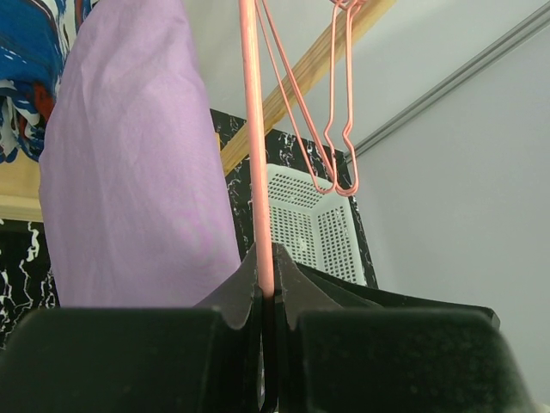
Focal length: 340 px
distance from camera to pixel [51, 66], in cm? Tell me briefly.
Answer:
The distance from the camera to pixel [51, 66] is 31.9 cm.
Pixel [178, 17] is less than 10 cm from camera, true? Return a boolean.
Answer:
False
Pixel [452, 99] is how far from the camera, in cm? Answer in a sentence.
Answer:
Seen from the camera, pixel [452, 99] lies at a depth of 87.9 cm.
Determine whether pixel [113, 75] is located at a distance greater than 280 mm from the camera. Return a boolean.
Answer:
False
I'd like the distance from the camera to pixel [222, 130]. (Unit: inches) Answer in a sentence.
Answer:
Seen from the camera, pixel [222, 130] lies at a depth of 33.8 in.
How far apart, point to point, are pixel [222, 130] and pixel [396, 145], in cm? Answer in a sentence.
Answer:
The actual distance between pixel [222, 130] and pixel [396, 145] is close to 51.9 cm.
